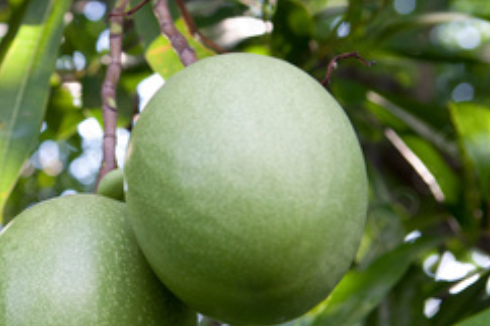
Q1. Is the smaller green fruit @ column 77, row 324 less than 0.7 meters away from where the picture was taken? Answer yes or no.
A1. yes

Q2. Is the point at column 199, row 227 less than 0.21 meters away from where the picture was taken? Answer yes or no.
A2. no

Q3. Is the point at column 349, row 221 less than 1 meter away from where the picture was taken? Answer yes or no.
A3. yes

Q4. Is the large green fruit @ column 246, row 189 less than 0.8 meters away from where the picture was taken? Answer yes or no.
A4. yes

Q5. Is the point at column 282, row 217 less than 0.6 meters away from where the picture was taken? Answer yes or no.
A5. yes

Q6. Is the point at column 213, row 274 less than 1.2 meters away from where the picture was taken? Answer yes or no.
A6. yes

